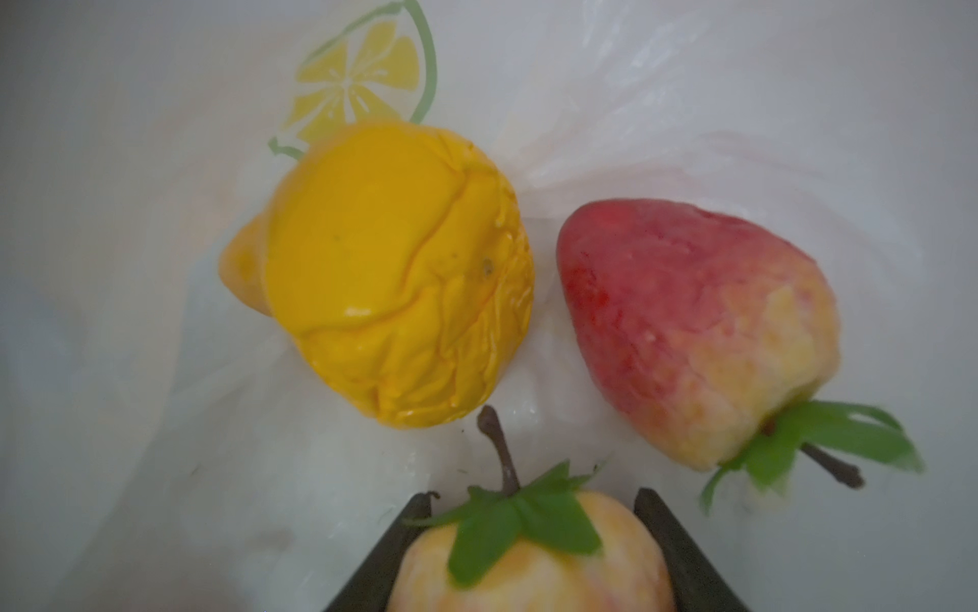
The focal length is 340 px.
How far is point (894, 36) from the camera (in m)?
0.162
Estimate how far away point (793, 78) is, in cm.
15.1
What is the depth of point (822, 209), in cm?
13.0
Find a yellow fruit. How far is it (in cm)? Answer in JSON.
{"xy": [382, 258], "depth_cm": 6.4}
